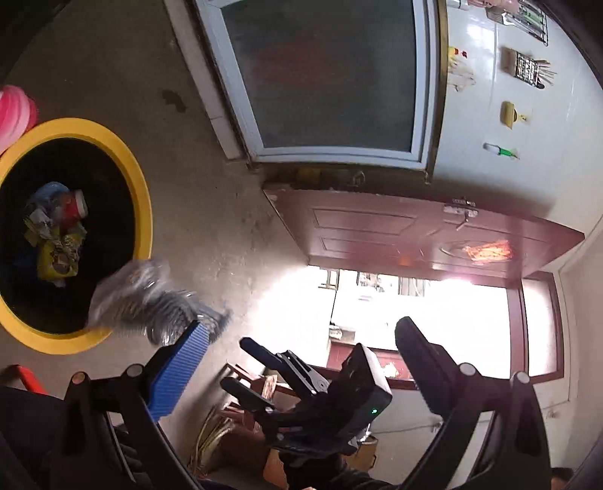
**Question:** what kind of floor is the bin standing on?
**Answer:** bare grey floor, looks like concrete

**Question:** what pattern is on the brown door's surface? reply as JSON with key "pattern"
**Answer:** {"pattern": "rectangular panels"}

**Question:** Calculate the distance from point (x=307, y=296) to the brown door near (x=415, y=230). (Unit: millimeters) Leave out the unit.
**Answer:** 1278

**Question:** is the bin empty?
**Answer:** no, there's trash in it

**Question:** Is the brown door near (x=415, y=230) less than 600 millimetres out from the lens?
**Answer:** no

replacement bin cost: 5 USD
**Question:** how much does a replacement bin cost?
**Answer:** 5 USD

